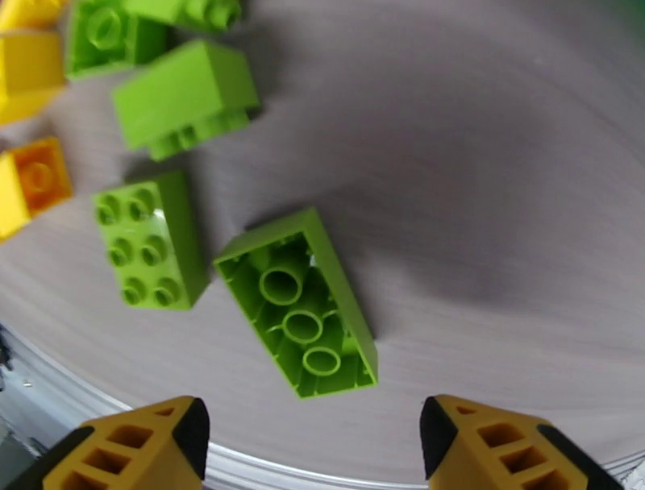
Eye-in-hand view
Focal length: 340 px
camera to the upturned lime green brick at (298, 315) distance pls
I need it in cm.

11.0 centimetres

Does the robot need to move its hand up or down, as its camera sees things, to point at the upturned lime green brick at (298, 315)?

up

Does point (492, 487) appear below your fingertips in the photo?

yes

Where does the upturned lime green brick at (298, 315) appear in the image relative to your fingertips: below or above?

above

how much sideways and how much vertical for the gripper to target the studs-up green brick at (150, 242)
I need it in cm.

left 5.8 centimetres, then up 4.0 centimetres

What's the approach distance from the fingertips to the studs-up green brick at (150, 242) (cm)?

3.4 centimetres

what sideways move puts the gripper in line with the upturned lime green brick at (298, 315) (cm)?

left 1.0 centimetres

